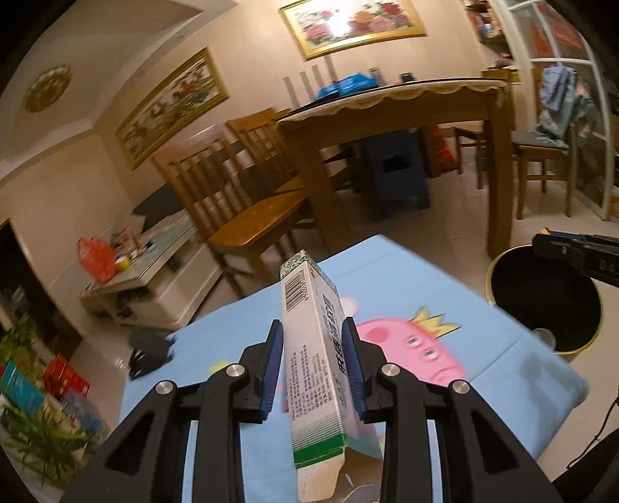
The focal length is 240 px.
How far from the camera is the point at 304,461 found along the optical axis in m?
0.063

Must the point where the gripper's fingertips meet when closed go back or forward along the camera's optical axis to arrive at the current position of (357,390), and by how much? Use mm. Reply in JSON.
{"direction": "back", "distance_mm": 53}

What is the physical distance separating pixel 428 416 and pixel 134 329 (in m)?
0.521

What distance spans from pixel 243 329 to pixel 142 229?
326.1cm

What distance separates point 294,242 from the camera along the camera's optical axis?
152.0 centimetres

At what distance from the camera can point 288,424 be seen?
22.2 cm

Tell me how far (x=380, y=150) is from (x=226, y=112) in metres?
1.771

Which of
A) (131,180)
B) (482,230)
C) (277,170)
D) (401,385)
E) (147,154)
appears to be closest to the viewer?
(401,385)

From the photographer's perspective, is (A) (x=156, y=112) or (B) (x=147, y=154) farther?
(B) (x=147, y=154)

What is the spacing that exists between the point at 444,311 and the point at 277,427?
0.250m

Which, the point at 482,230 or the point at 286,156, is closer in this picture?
the point at 482,230

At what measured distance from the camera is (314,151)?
0.749 metres

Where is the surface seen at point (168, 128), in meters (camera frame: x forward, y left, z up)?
(2.130, 1.725, 1.686)

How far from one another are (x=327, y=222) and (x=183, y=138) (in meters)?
2.442

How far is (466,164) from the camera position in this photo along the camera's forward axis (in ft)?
5.726

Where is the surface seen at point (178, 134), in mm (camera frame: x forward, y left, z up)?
(2174, 1571, 1583)

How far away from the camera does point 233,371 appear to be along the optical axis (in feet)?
0.250

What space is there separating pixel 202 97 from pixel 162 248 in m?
1.868

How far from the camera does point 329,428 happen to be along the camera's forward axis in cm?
6.9

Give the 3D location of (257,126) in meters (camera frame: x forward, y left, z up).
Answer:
(1.238, 0.329, 0.859)

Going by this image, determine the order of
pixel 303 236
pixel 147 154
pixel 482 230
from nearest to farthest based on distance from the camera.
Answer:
1. pixel 482 230
2. pixel 303 236
3. pixel 147 154

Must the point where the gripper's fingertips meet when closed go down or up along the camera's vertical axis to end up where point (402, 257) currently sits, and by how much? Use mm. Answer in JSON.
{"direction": "up", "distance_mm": 52}

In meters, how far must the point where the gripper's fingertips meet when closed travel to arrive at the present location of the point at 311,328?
0.017

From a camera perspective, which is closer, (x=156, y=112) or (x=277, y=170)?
(x=277, y=170)

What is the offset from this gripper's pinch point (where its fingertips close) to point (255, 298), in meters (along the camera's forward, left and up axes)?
(0.305, 0.103, -0.024)

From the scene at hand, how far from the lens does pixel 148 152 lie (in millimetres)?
2341

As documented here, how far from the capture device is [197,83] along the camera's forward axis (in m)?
1.779
